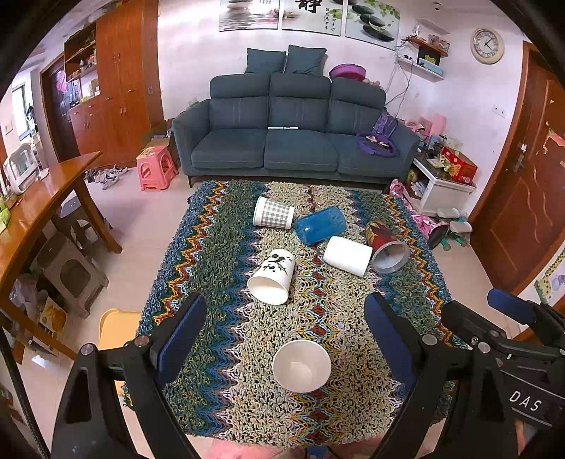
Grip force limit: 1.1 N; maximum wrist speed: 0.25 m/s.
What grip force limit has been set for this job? The grip force limit is set to 1.1 N.
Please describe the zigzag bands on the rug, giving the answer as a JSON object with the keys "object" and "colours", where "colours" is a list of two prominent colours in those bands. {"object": "rug", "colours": ["orange", "blue"]}
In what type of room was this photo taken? A living room
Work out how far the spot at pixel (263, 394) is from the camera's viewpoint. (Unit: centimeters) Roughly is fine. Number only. 26
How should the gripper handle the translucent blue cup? It should close gently around the sides of the cup so that the thin wall is not crushed or cracked.
